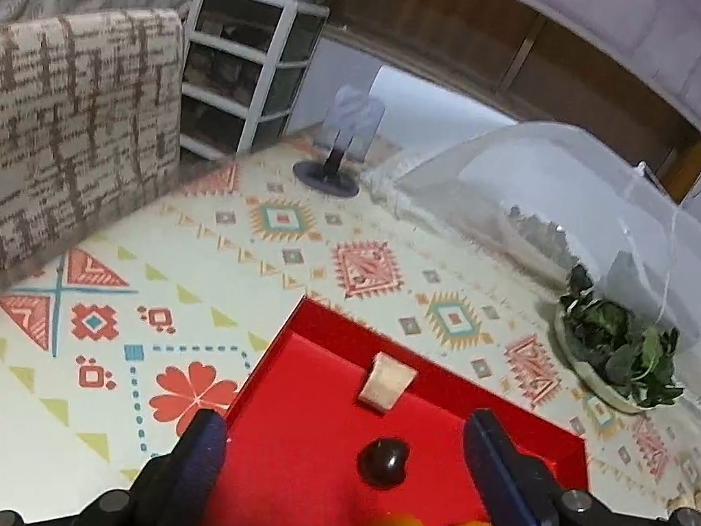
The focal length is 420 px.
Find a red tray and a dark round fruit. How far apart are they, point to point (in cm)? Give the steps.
Red tray: at (289, 496), depth ≈ 20.0 cm
Dark round fruit: at (381, 462), depth ≈ 21.5 cm
Difference across the image ≈ 5.0 cm
Depth difference = 21.5 - 20.0 = 1.5 cm
Distance = √(difference across the image² + depth difference²) = √(5.0² + 1.5²) = 5.2 cm
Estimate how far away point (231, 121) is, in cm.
134.0
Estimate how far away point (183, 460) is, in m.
0.09
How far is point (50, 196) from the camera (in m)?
0.41
